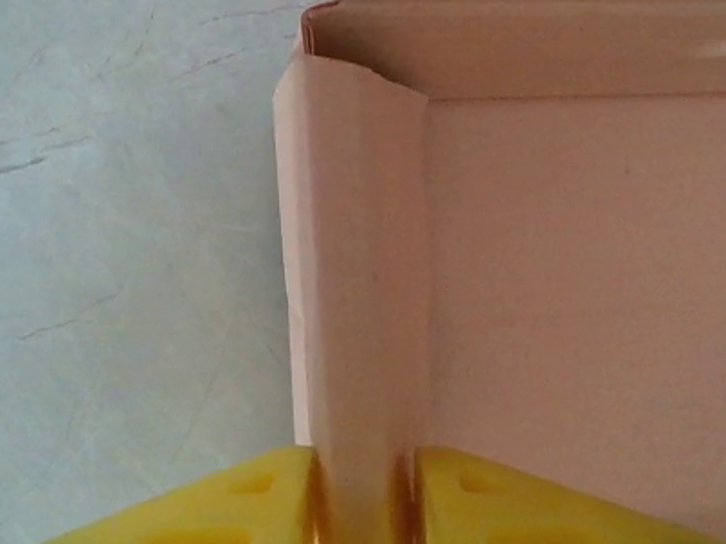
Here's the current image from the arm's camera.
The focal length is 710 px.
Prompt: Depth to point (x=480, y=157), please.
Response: 115 mm

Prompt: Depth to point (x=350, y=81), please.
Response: 81 mm

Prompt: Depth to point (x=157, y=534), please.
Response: 72 mm

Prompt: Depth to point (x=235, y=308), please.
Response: 125 mm

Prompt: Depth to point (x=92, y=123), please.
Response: 114 mm

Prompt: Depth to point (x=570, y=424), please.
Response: 125 mm

